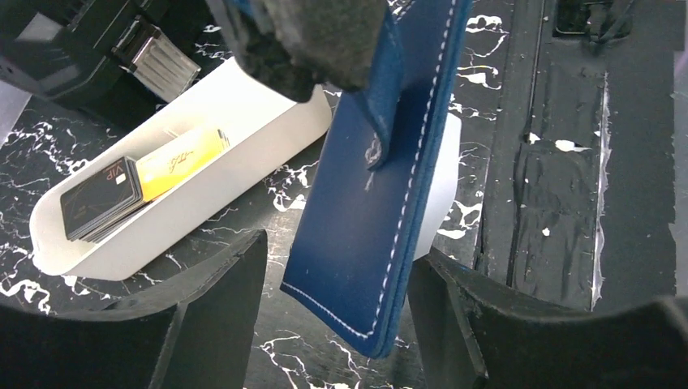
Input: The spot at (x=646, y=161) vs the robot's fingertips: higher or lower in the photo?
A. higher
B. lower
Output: A
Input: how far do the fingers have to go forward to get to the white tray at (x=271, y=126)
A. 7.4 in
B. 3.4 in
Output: A
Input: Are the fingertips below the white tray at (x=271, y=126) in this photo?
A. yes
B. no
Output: A
